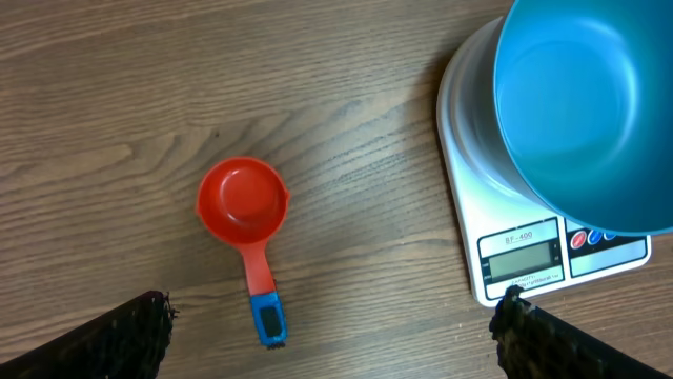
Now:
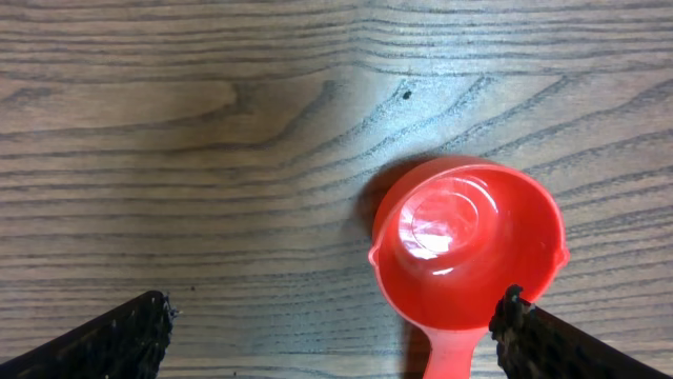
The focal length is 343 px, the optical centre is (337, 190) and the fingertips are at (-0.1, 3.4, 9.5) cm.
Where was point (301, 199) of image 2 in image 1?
[173, 196]
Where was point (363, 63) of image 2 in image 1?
[192, 124]
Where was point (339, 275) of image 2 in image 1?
[202, 235]
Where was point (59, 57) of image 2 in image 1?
[39, 147]
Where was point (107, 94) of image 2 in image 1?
[66, 161]
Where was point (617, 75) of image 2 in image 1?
[318, 107]
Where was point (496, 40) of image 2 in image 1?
[254, 101]
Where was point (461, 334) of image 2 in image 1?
[255, 244]
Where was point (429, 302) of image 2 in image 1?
[241, 234]
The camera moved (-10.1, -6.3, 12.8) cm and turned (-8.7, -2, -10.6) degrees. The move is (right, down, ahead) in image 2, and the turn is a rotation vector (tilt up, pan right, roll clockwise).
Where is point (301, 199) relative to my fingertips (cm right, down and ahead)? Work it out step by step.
In image 1: (173, 196)
Lens distortion: small
Corrected for the turn = (173, 196) rotated by (8.7, 2, 10.6) degrees = (192, 115)
Shift in x = 192 − 301 = -109 px
Pixels from centre = 192 − 337 = -145 px
Depth = (focal length × move right − pixels from centre × move ahead) / shift = (343 × (-10.1) − (-145) × 12.8) / (-109) = (-3464.3 − (-1856)) / (-109) = -1608.3 / (-109) = 14.8 cm
Right of the camera = (x − centre x) × depth / focal length = (301 − 337) × 14.8 / 343 = -1.6 cm
Down from the camera = (y − centre y) × depth / focal length = (199 − 190) × 14.8 / 343 = 0.4 cm
From the fingertips = (right, down, depth) − fingertips = (-1.6, 0.4, 14.8) − (-0.1, 3.4, 9.5) = (-1.5, -3.0, 5.3) cm
If I closed now, would that point be between the fingertips? no
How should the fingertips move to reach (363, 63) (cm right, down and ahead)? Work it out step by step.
In image 1: (192, 124)
Lens distortion: small
Corrected for the turn = (192, 124) rotated by (8.7, 2, 10.6) degrees = (219, 44)
Shift in x = 219 − 363 = -144 px
Pixels from centre = 219 − 337 = -118 px
Depth = (focal length × move right − pixels from centre × move ahead) / shift = (343 × (-10.1) − (-118) × 12.8) / (-144) = (-3464.3 − (-1510.4)) / (-144) = -1953.9 / (-144) = 13.6 cm
Right of the camera = (x − centre x) × depth / focal length = (363 − 337) × 13.6 / 343 = 1.0 cm
Down from the camera = (y − centre y) × depth / focal length = (63 − 190) × 13.6 / 343 = -5.0 cm
From the fingertips = (right, down, depth) − fingertips = (1.0, -5.0, 13.6) − (-0.1, 3.4, 9.5) = (1.1, -8.4, 4.1) cm
If I closed now, would that point be between the fingertips? no
